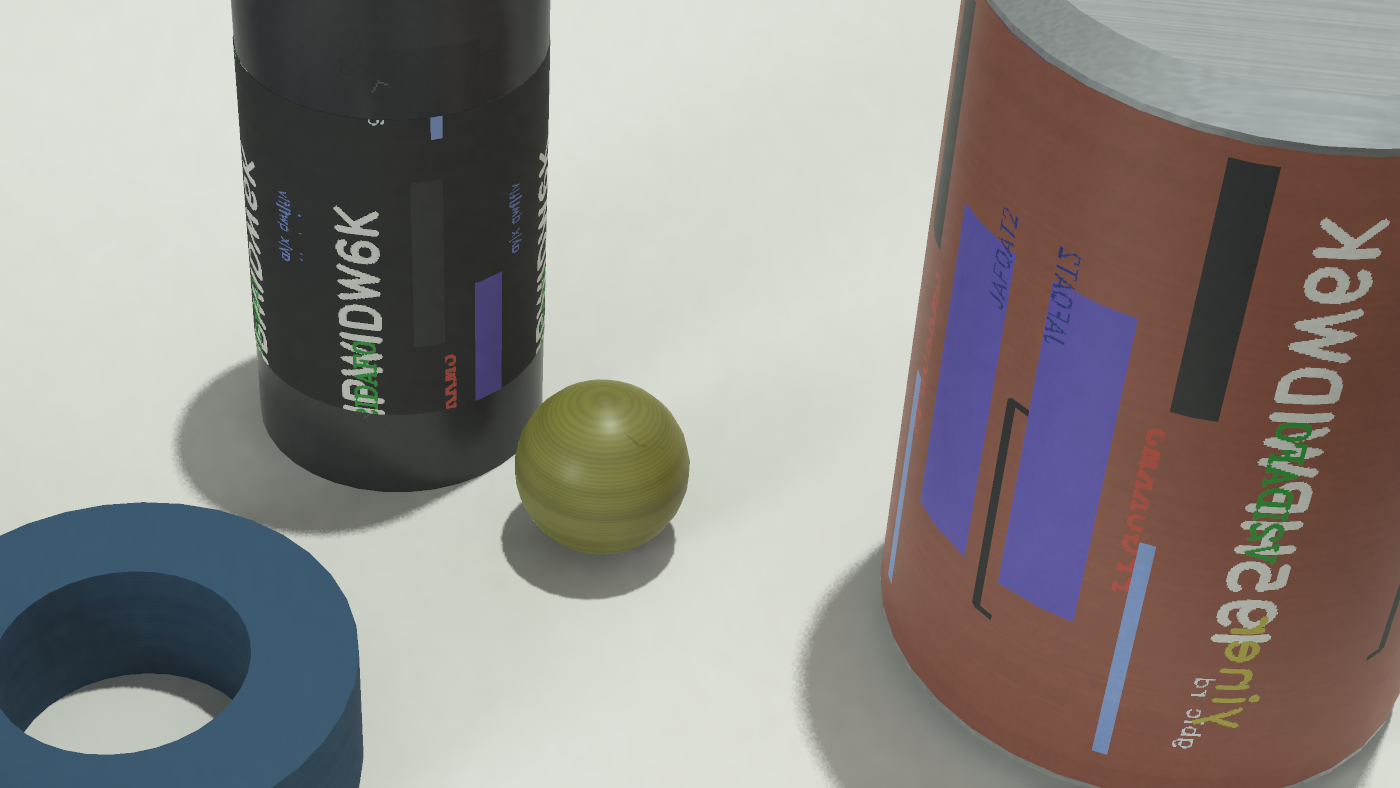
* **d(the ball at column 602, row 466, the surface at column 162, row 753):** 7 cm.
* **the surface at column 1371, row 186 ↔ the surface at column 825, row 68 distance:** 21 cm.
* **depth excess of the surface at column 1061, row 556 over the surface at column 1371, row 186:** 4 cm.
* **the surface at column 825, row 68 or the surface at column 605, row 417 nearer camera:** The surface at column 605, row 417.
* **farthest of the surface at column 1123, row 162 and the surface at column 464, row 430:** The surface at column 464, row 430.
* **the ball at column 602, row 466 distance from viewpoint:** 34 cm.
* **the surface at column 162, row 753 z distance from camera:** 30 cm.
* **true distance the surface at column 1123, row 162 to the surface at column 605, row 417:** 10 cm.
